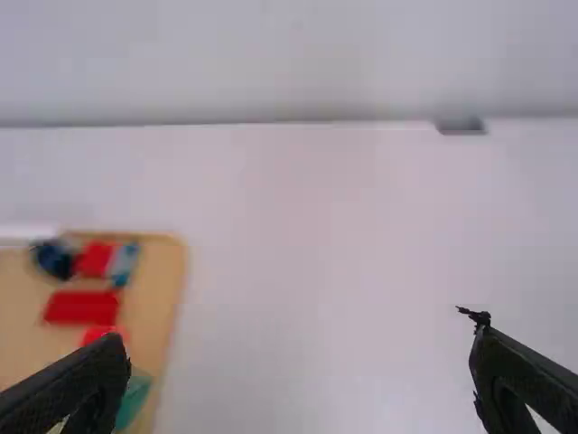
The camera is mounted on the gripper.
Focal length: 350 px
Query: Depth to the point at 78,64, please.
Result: It's roughly 0.451 metres from the lens.
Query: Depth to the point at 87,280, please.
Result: It's roughly 0.364 metres from the lens.
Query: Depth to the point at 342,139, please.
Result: It's roughly 0.475 metres from the lens.
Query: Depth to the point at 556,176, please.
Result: It's roughly 0.433 metres from the lens.
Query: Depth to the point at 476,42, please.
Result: It's roughly 0.409 metres from the lens.
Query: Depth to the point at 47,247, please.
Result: It's roughly 0.348 metres from the lens.
